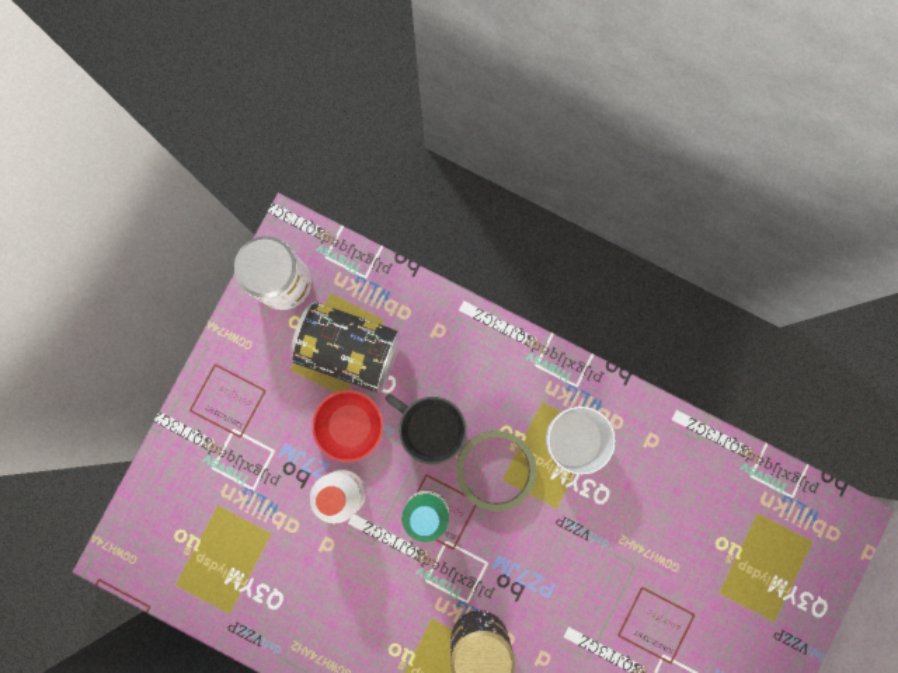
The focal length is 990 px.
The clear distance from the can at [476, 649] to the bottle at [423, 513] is 10 centimeters.
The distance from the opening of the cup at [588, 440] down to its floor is 7 centimeters.
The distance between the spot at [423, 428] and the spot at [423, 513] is 14 centimeters.
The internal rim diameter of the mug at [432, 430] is 7 centimeters.
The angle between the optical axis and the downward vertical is 5 degrees.
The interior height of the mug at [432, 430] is 6 centimeters.
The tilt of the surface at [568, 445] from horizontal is 0 degrees.
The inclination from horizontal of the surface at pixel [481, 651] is 0 degrees.
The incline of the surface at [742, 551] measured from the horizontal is 0 degrees.
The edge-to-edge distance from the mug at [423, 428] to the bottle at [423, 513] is 3 centimeters.
